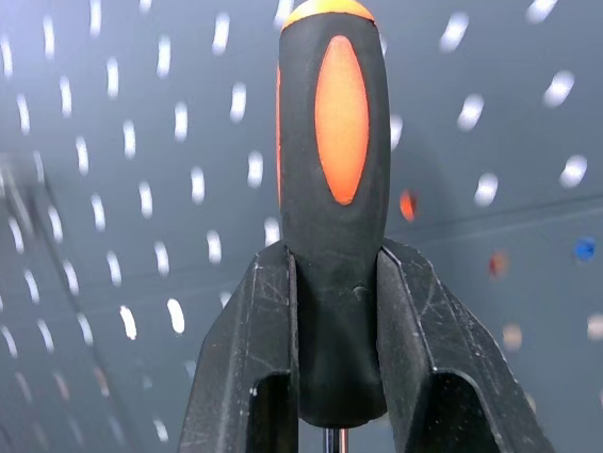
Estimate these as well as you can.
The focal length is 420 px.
**Please determine how far apart pixel (455, 406) and the screwdriver at pixel (331, 198) are. Report lengths in millimeters.**
41 mm.

**Estimate the real-world distance between pixel (543, 210) and pixel (157, 318). Report lengths in millimeters.**
147 mm.

**Please compute the straight-line distance between pixel (381, 96) and pixel (29, 351). Report lengths in millimeters.**
197 mm.

**distance from camera to pixel (543, 210)? Report lengths in millimeters.**
135 mm.

